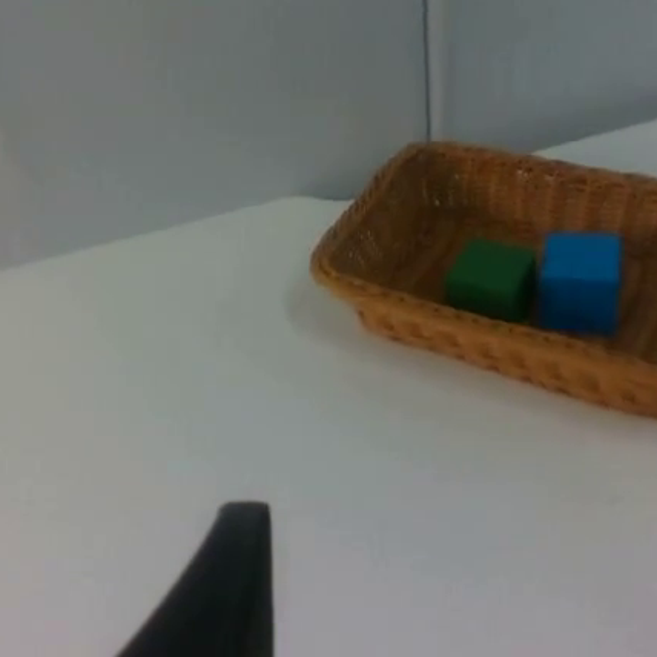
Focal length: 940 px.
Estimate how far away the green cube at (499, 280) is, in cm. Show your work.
Real size: about 5.9 cm
Endpoints: (446, 272), (533, 286)
Size in the image = sqrt((533 - 446)^2 + (286 - 272)^2) = 88 px
Depth = focal length * real size / size in the image = 940 * 5.9 / 88 = 63.0 cm
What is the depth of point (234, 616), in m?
0.085
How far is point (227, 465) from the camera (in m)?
0.610
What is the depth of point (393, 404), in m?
0.634
